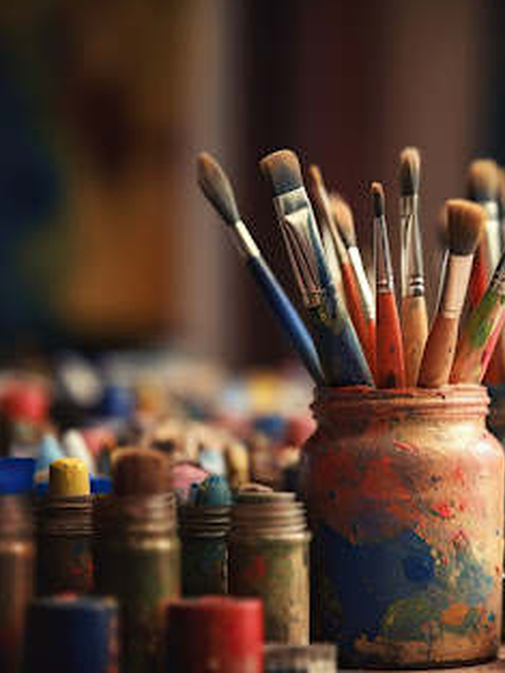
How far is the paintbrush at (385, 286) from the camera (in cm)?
99.1
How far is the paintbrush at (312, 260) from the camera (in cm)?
98.1
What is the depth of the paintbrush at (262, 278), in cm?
100.7
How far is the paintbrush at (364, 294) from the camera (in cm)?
103.0
